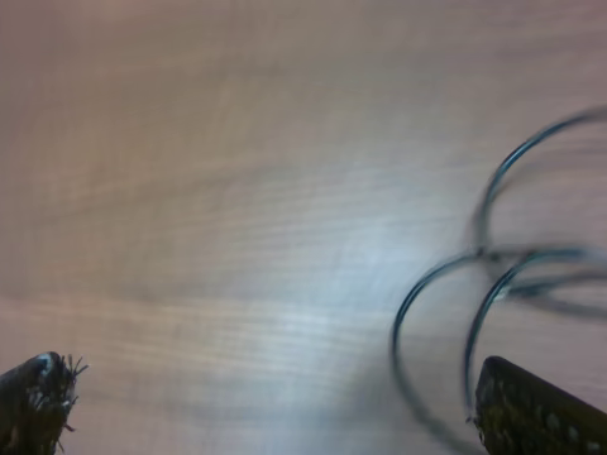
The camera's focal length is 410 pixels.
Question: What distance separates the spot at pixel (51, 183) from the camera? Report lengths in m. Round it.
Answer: 0.39

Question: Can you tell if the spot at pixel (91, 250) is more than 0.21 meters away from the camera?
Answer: yes

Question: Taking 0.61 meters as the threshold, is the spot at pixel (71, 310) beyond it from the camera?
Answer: no

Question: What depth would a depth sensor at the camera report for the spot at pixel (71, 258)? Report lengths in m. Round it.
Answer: 0.37

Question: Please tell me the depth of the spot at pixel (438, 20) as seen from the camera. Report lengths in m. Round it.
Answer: 0.35

